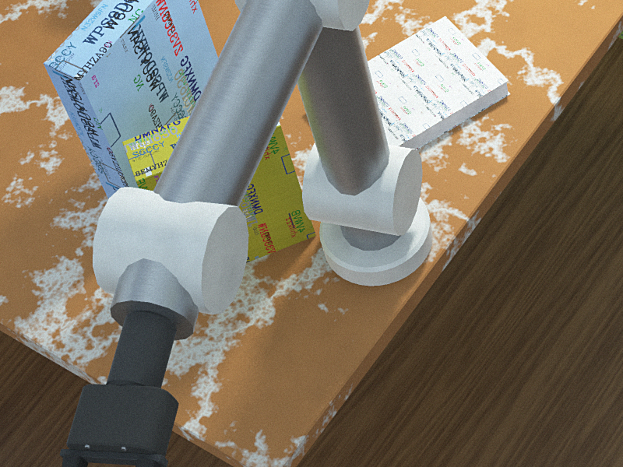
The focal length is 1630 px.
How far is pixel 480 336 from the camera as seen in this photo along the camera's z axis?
2520 millimetres

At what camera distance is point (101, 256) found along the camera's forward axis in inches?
54.88

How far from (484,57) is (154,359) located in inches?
30.07

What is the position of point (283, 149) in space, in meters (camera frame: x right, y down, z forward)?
(-0.030, -0.091, 1.751)

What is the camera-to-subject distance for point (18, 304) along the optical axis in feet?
6.253

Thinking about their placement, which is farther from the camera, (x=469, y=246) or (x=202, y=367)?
(x=469, y=246)

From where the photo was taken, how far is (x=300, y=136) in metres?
1.975

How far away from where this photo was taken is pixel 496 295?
255.8 centimetres

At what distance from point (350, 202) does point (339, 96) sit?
16.9cm

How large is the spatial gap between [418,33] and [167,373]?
0.531 meters

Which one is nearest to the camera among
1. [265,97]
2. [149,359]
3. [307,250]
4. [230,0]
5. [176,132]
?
[149,359]

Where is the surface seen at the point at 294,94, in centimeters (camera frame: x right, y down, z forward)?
(-2.1, -17.2, 201.6)

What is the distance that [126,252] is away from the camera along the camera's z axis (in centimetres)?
138.3

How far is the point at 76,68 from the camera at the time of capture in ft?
5.645

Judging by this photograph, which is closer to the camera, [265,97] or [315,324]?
[265,97]

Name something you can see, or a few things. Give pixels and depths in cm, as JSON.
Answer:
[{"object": "box", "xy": [131, 76], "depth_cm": 178.0}]

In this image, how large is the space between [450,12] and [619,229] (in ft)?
2.233

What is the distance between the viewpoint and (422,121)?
6.298 ft
